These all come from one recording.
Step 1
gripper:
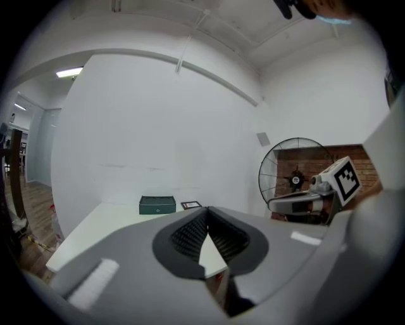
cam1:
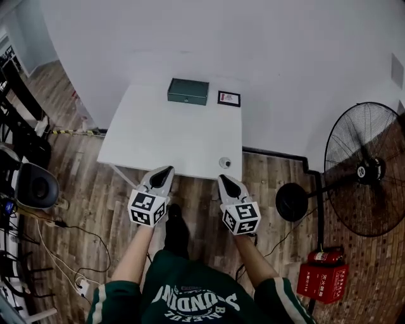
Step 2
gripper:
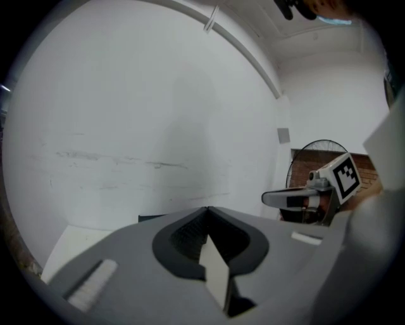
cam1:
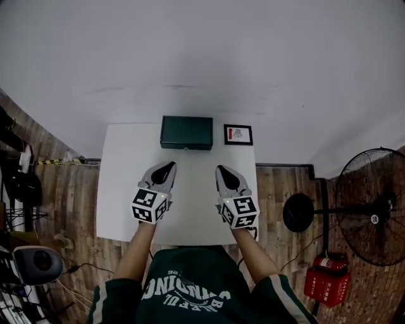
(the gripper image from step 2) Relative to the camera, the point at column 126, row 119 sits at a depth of 9.5 inches.
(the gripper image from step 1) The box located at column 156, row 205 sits 20.9 inches from the camera.
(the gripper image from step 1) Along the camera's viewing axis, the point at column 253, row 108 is 49.5 inches out.
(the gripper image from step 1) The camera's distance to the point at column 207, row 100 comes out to 34.0 inches.
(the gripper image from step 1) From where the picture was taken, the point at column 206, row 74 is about 33.6 inches away.
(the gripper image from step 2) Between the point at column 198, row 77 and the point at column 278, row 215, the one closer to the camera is the point at column 198, row 77.
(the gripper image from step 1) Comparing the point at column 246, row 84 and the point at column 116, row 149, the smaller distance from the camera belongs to the point at column 116, row 149.
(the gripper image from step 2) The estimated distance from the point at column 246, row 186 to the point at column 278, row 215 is 35.6 inches.
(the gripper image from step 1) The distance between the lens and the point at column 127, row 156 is 21.9 inches.
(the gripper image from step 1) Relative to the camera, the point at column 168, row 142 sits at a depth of 27.4 inches.
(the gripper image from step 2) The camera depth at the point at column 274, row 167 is 40.5 inches.
